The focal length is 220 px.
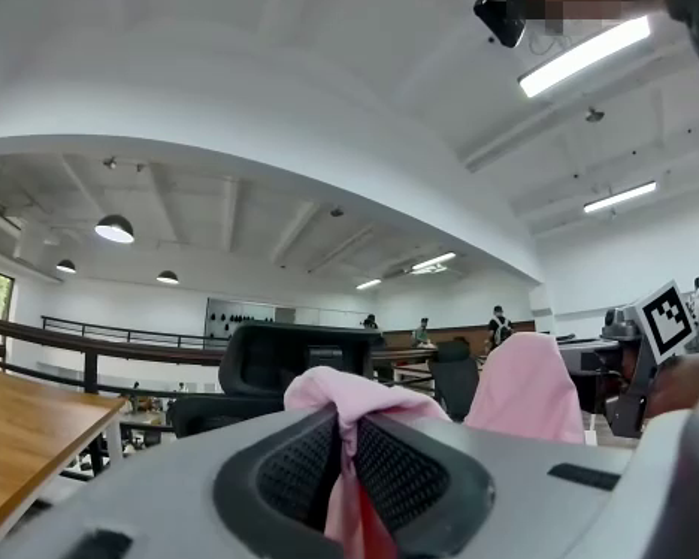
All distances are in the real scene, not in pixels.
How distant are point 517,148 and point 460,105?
1.070m

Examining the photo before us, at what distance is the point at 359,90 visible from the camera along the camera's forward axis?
2238 mm

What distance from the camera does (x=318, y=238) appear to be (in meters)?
6.181

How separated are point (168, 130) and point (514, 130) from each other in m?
3.860

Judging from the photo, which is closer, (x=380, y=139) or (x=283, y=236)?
(x=380, y=139)

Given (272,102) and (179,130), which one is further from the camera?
(272,102)

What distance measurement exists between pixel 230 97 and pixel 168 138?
2.092 ft

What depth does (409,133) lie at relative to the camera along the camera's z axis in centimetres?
252.9

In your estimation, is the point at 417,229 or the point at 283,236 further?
the point at 283,236

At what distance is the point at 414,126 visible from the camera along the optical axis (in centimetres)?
265.8

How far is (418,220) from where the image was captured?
6.904ft

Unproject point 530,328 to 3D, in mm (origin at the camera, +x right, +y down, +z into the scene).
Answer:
(4579, 1159, 4726)

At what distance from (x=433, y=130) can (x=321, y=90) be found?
67.85 inches

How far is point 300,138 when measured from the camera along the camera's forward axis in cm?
161.5

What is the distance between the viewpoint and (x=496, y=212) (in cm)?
340.7

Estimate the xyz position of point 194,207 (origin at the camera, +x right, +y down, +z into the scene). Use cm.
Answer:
(-353.3, -171.6, 449.4)

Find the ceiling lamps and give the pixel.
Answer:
[115, 230]

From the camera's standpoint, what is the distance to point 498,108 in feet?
7.507
